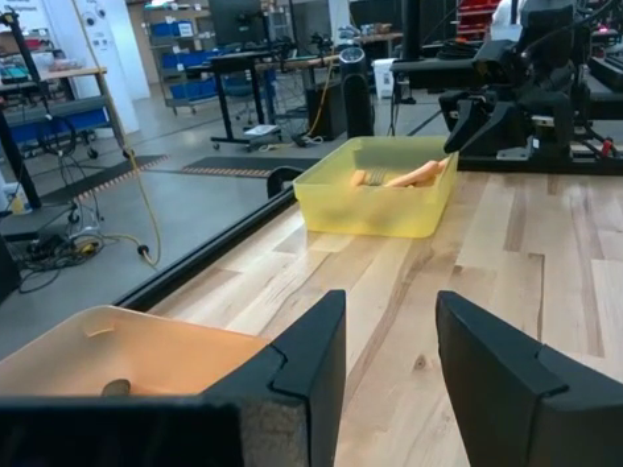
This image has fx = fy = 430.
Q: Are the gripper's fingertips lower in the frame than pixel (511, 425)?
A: No.
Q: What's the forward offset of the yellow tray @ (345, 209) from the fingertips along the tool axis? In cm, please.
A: About 41.0 cm.
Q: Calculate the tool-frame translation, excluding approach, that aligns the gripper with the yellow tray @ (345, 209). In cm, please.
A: 2.2 cm to the left; 9.6 cm down.
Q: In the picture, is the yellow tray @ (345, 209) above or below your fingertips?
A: Above.
